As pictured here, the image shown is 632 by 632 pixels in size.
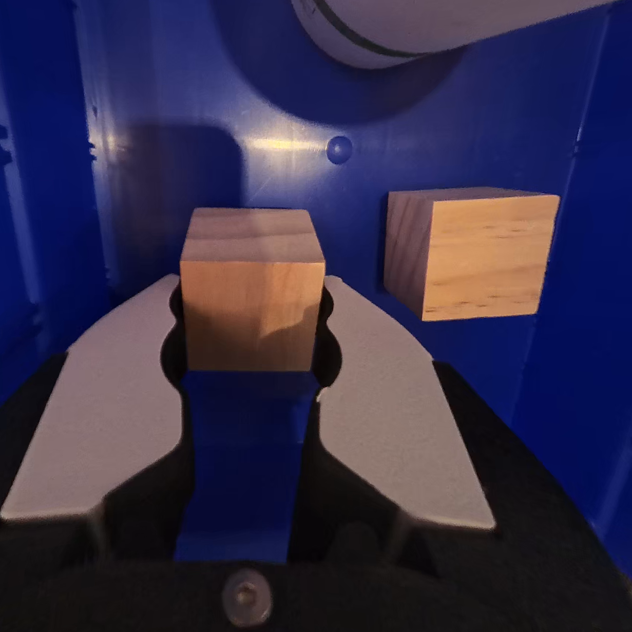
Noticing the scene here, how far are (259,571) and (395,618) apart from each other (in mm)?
16

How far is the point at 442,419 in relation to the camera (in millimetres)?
83

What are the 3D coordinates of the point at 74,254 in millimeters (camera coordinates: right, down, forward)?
(-82, -21, 127)

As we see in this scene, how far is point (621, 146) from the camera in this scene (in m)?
0.160

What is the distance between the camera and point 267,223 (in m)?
0.131

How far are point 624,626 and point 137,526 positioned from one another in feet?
0.207

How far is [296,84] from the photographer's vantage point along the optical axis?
0.480ft

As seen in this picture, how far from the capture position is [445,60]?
6.08 inches

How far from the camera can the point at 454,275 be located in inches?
5.58

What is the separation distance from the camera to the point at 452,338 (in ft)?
0.640

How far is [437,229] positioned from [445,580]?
10.0 cm

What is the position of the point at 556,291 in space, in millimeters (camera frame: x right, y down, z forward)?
(95, -11, 188)

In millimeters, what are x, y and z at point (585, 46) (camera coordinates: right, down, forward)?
(92, -96, 163)

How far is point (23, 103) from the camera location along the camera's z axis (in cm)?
9.7

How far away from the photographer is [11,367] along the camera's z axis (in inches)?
3.79
